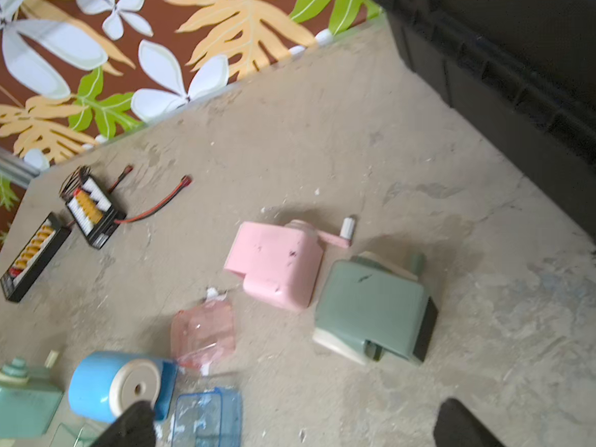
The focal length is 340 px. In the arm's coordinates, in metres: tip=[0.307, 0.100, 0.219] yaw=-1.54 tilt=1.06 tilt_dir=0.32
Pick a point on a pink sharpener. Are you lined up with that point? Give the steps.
Pink sharpener: pixel (275, 255)
Where the gripper would land if lowered straight down: (419, 432)
Gap right in the image: about -0.092 m
Gap up in the image: about 0.128 m
Image right, in the arm's axes = (cos(yaw), sin(yaw)) = (cos(-1.54), sin(-1.54)) = (0.031, -1.000)
Image up, in the arm's axes = (-sin(yaw), cos(yaw)) = (1.000, 0.031)
Move = gap right * image right + gap up * image up = -0.092 * (0.031, -1.000) + 0.128 * (1.000, 0.031) = (0.125, 0.096) m
New position = tip + move = (0.307, 0.100) + (0.125, 0.096) = (0.432, 0.196) m
Length of the move = sqrt(0.125^2 + 0.096^2) = 0.158 m
Lined up (within 0.02 m)? 0.158 >= 0.02, so no
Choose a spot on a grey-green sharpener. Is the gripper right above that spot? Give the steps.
Grey-green sharpener: pixel (377, 310)
Where the gripper would land if lowered straight down: (419, 432)
Gap right in the image: about -0.007 m
Gap up in the image: about 0.070 m
Image right, in the arm's axes = (cos(yaw), sin(yaw)) = (cos(-1.54), sin(-1.54)) = (0.031, -1.000)
Image up, in the arm's axes = (-sin(yaw), cos(yaw)) = (1.000, 0.031)
Move = gap right * image right + gap up * image up = -0.007 * (0.031, -1.000) + 0.070 * (1.000, 0.031) = (0.070, 0.009) m
New position = tip + move = (0.307, 0.100) + (0.070, 0.009) = (0.377, 0.109) m
Length of the move = sqrt(0.070^2 + 0.009^2) = 0.071 m
Lined up (within 0.02 m)? 0.071 >= 0.02, so no
